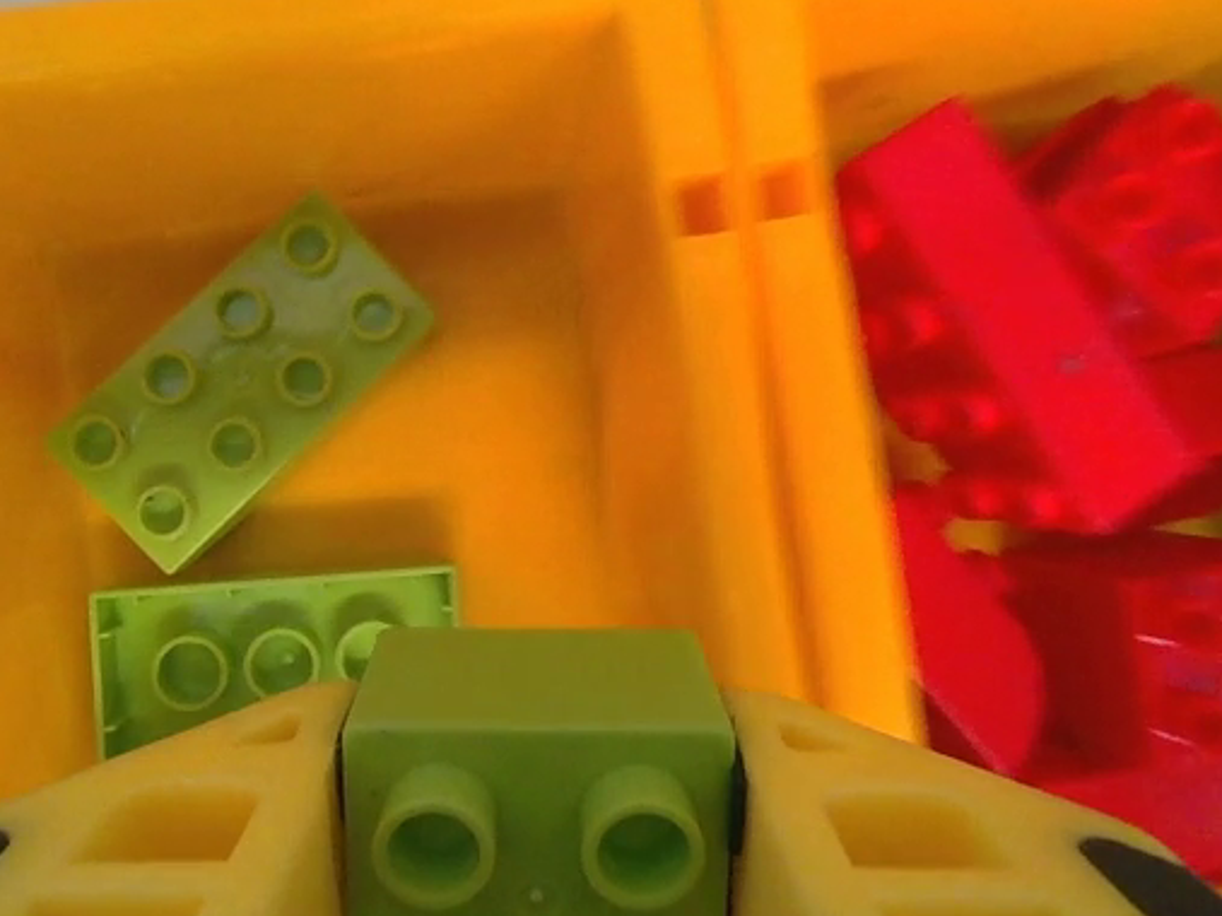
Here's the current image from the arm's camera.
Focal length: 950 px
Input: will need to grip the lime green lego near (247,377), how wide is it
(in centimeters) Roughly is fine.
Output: 3 centimeters
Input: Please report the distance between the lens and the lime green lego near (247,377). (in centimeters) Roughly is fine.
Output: 16 centimeters
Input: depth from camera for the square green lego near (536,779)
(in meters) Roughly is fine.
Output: 0.07 meters
